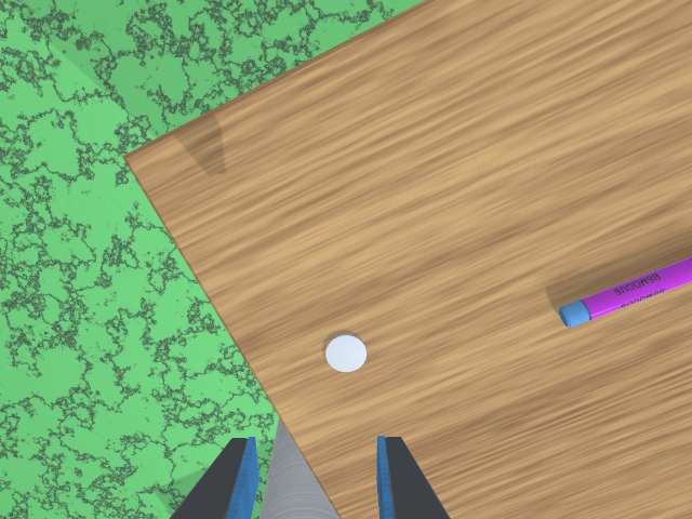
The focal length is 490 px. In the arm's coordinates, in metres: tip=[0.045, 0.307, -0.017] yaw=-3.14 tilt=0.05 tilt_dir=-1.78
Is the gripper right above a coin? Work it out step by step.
Coin: at (346, 353)
Spot straight below the gripper: (324, 347)
Offset right in the picture ≈ 0.011 m
Offset up in the picture ≈ -0.002 m
Picture right, in the arm's axes = (cos(yaw), sin(yaw)) = (cos(-3.14), sin(-3.14)) = (-1.000, -0.002)
Picture up, in the arm's axes = (-sin(yaw), cos(yaw)) = (0.002, -1.000)
Move = offset right · picture right + offset up · picture up = 0.011 · (-1.000, -0.002) + (-0.002) · (0.002, -1.000) = (-0.011, 0.002) m
Target = tip + move = (0.045, 0.307) + (-0.011, 0.002) = (0.034, 0.309) m
Distance to move = √((-0.011)² + 0.002²) = 0.011 m
Lined up (within 0.02 m)? 0.011 < 0.02, so yes
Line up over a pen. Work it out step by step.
Pen: at (627, 293)
Spot straight below the gripper: (324, 347)
Offset right in the picture ≈ 0.135 m
Offset up in the picture ≈ 0.030 m
Picture right, in the arm's axes = (cos(yaw), sin(yaw)) = (cos(-3.14), sin(-3.14)) = (-1.000, -0.002)
Picture up, in the arm's axes = (-sin(yaw), cos(yaw)) = (0.002, -1.000)
Move = offset right · picture right + offset up · picture up = 0.135 · (-1.000, -0.002) + 0.030 · (0.002, -1.000) = (-0.135, -0.030) m
Target = tip + move = (0.045, 0.307) + (-0.135, -0.030) = (-0.090, 0.277) m
Distance to move = √((-0.135)² + (-0.030)²) = 0.138 m
Lined up before the move (within 0.02 m)? 0.138 ≥ 0.02, so no
